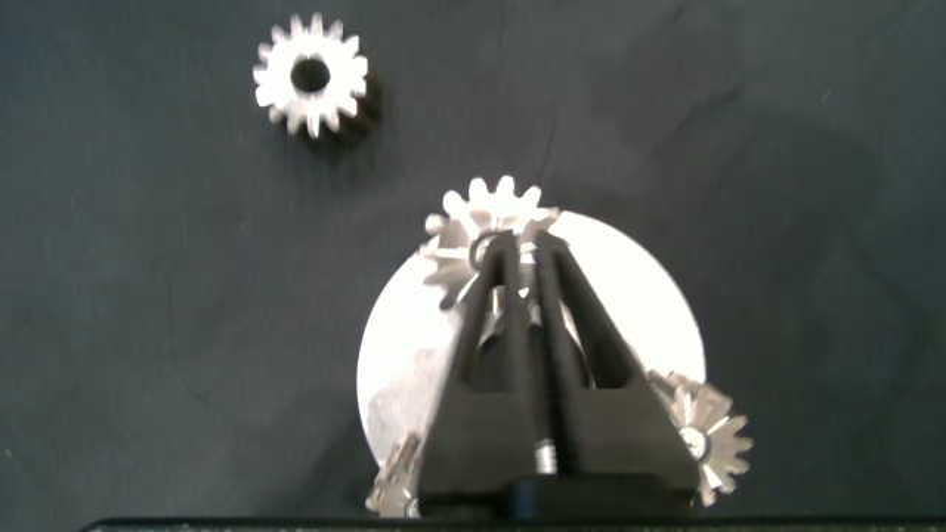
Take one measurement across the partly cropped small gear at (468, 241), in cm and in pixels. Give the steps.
Real size ≈ 4.4 cm
Opposite edges: (422, 253), (555, 220)
Size in the image = √((555 − 422)² + (253 − 220)²) = 137 px
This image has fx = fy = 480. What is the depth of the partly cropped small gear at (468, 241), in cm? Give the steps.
Depth = focal length × real size ÷ size in the image = 480 × 4.4 ÷ 137 = 15.4 cm
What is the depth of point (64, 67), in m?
0.205
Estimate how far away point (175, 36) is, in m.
0.203
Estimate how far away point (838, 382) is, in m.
0.196
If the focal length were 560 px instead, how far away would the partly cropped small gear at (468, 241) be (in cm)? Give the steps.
Depth = focal length × real size ÷ size in the image = 560 × 4.4 ÷ 137 = 18.0 cm
